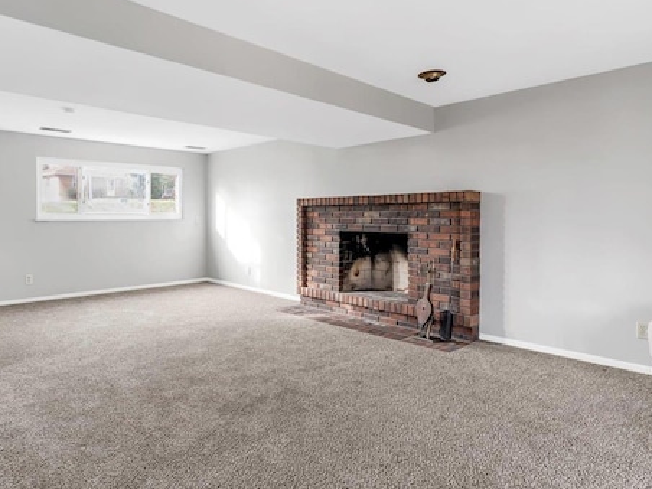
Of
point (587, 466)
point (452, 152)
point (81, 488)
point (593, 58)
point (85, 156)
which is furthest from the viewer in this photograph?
point (85, 156)

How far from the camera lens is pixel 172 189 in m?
6.76

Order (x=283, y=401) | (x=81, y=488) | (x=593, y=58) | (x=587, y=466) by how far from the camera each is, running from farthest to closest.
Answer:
(x=593, y=58) → (x=283, y=401) → (x=587, y=466) → (x=81, y=488)

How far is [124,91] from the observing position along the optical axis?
2783 mm

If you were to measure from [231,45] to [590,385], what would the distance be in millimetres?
3280

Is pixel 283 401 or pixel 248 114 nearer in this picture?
pixel 283 401

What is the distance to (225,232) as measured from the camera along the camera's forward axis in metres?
6.82

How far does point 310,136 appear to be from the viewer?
441 cm

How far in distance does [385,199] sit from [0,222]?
4668mm

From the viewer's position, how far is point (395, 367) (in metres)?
3.39

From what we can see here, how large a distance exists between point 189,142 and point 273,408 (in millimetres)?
4460

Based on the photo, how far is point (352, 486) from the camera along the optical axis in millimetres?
1889

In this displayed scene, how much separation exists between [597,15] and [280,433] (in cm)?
291

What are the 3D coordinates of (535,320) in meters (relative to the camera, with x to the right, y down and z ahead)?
(1.76, 0.64, 3.93)

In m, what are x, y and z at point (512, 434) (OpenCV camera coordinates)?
(0.96, 0.99, 2.43)

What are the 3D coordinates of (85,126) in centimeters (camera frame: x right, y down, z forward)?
(-288, -142, 475)

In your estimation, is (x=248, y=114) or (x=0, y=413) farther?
(x=248, y=114)

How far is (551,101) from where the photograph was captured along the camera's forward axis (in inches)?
147

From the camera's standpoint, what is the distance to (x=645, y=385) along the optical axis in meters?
3.21

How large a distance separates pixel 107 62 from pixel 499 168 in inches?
131

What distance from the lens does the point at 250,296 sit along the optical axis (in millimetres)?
5976

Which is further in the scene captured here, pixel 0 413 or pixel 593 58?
pixel 593 58

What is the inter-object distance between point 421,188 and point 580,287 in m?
1.61
